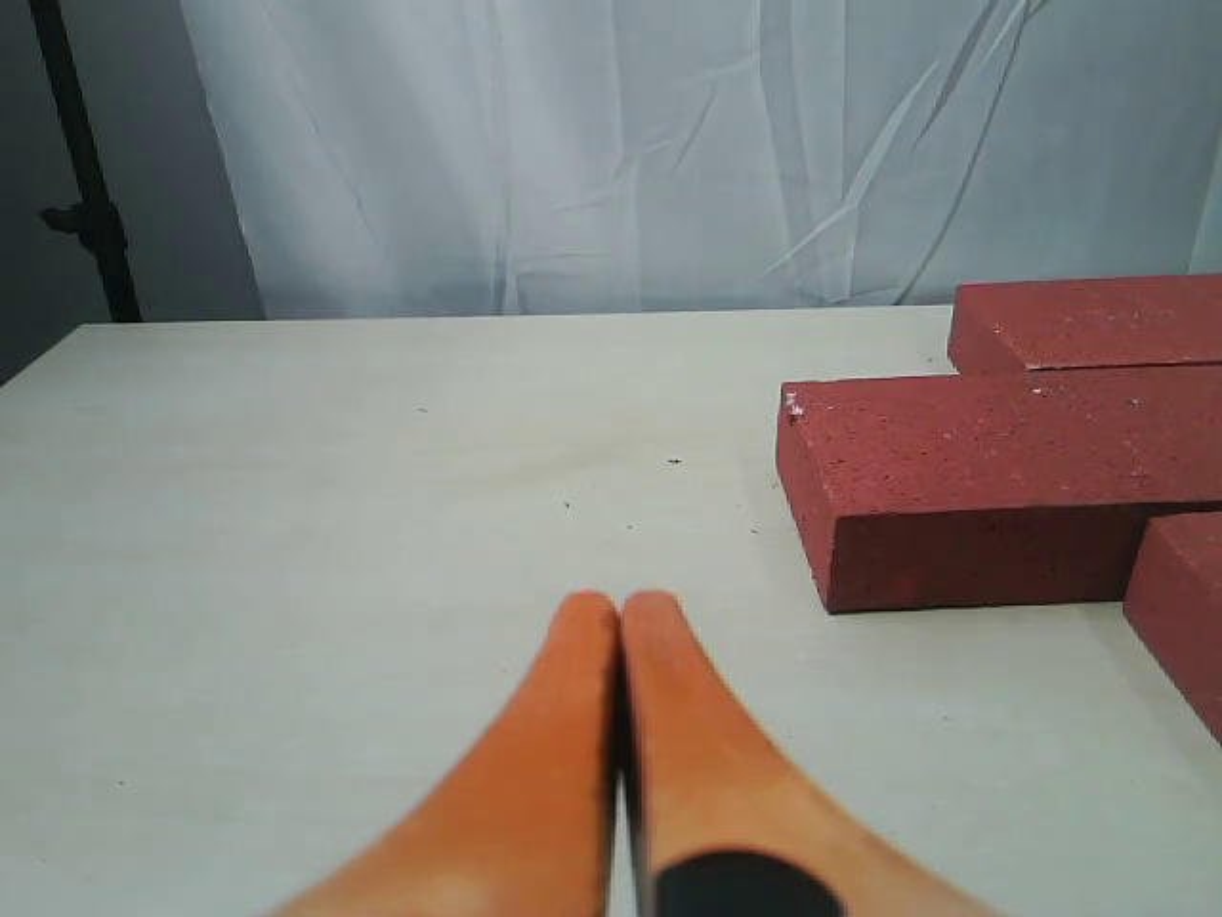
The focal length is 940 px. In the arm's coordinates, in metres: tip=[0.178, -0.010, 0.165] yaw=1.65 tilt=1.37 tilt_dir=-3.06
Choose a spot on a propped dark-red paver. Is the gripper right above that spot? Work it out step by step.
Propped dark-red paver: at (940, 488)
Spot straight below the gripper: below the picture
Offset right in the picture ≈ 0.137 m
Offset up in the picture ≈ 0.234 m
Picture right, in the arm's axes = (cos(yaw), sin(yaw)) = (cos(1.65), sin(1.65)) = (-0.079, 0.997)
Picture up, in the arm's axes = (-sin(yaw), cos(yaw)) = (-0.997, -0.079)
Move = offset right · picture right + offset up · picture up = 0.137 · (-0.079, 0.997) + 0.234 · (-0.997, -0.079) = (-0.244, 0.118) m
Goal = tip + move = (0.178, -0.010) + (-0.244, 0.118) = (-0.066, 0.108) m
Distance to move = √((-0.244)² + 0.118²) = 0.271 m
Lined up (within 0.02 m)? 0.271 ≥ 0.02, so no
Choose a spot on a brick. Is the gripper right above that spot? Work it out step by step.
Brick: at (1173, 602)
Spot straight below the gripper: below the picture
Offset right in the picture ≈ 0.216 m
Offset up in the picture ≈ 0.188 m
Picture right, in the arm's axes = (cos(yaw), sin(yaw)) = (cos(1.65), sin(1.65)) = (-0.079, 0.997)
Picture up, in the arm's axes = (-sin(yaw), cos(yaw)) = (-0.997, -0.079)
Move = offset right · picture right + offset up · picture up = 0.216 · (-0.079, 0.997) + 0.188 · (-0.997, -0.079) = (-0.204, 0.200) m
Goal = tip + move = (0.178, -0.010) + (-0.204, 0.200) = (-0.026, 0.190) m
Distance to move = √((-0.204)² + 0.200²) = 0.286 m
Lined up (within 0.02 m)? 0.286 ≥ 0.02, so no
